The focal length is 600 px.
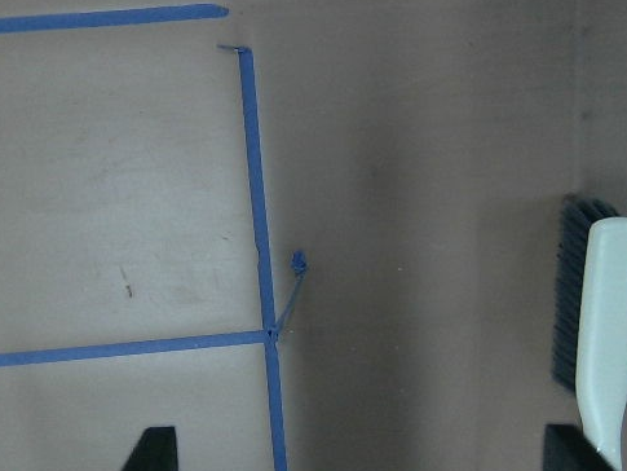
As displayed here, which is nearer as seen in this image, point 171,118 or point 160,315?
point 171,118

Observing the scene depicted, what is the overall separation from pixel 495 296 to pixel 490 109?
0.470 ft

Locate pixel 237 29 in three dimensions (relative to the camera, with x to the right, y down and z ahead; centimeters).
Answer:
(-5.4, -14.5, 42.0)

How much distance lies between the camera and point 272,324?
463 mm

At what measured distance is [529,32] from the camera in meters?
0.427

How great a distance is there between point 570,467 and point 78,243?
0.393 m

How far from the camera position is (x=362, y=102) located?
0.432 m

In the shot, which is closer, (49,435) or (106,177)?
(106,177)

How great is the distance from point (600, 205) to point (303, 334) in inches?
9.51

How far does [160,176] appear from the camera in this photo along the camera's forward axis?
1.437 feet

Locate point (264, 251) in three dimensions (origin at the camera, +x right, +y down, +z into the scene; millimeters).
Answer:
(-37, 12, 451)

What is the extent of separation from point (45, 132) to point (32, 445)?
0.801 feet

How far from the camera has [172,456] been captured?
0.143 metres

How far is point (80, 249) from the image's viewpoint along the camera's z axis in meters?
0.446

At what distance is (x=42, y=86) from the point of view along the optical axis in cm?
42.2

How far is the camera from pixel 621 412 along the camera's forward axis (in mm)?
429

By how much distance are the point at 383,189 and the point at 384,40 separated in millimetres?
107

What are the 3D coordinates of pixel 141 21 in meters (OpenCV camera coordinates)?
(-0.120, -0.149, 0.416)

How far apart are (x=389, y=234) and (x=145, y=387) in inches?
8.76

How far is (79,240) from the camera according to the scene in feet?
1.459
